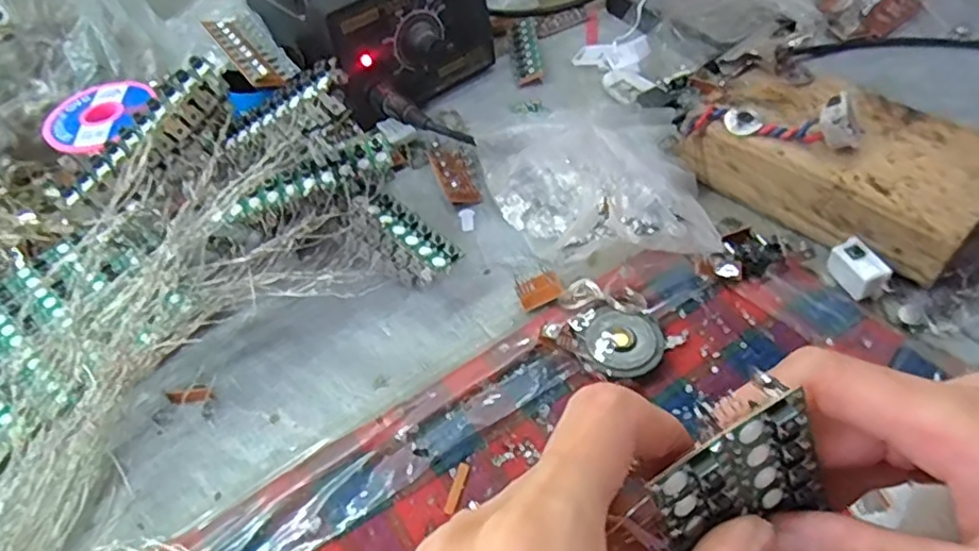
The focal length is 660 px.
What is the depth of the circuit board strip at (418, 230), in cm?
33.1
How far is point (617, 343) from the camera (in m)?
0.300
